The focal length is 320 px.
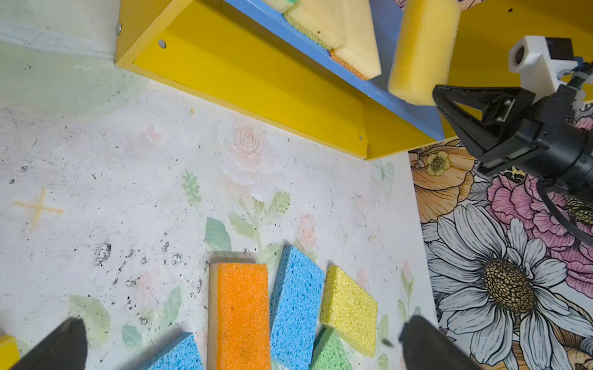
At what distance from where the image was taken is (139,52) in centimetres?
27.0

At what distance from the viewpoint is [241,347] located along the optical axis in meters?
0.328

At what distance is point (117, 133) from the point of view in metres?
0.275

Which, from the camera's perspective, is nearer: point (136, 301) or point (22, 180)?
point (22, 180)

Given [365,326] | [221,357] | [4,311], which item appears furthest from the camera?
[365,326]

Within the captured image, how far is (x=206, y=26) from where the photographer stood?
1.220ft

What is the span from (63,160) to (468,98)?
40.6 centimetres

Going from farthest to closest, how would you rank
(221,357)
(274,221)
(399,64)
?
(274,221) > (399,64) > (221,357)

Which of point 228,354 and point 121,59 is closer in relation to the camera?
point 121,59

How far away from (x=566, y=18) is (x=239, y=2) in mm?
502

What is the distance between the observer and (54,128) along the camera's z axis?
23.4 centimetres

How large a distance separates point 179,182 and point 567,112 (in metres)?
0.367

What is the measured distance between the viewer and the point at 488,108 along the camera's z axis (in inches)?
15.03

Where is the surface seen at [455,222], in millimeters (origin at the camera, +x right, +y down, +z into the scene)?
(376, 80, 875)

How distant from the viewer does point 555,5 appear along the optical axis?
50.9 centimetres

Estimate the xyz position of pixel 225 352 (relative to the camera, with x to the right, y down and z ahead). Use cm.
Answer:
(-6.9, 14.6, 31.2)

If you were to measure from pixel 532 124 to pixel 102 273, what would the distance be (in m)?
0.394

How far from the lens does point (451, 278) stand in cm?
86.7

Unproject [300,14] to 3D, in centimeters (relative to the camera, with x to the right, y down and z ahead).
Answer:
(0.2, -13.1, 25.9)

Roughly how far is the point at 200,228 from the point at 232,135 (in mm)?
119

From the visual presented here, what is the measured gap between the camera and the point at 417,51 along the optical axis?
346 mm

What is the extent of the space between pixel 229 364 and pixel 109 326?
0.118m

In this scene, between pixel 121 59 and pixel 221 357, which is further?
pixel 221 357
